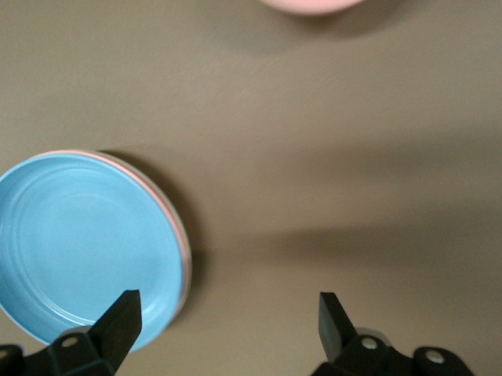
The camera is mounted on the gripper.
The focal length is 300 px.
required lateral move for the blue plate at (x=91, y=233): Left
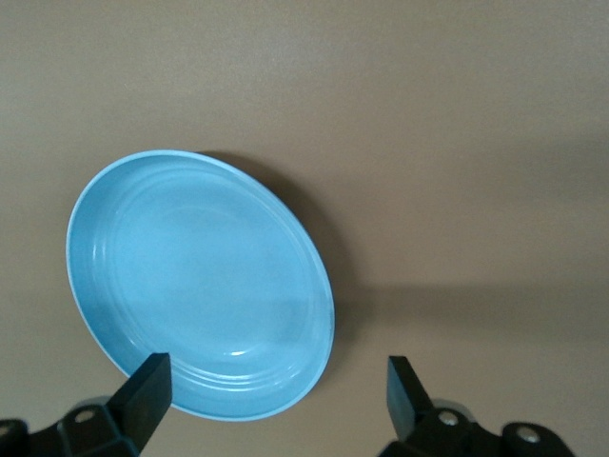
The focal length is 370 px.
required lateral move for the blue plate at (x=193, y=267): Left
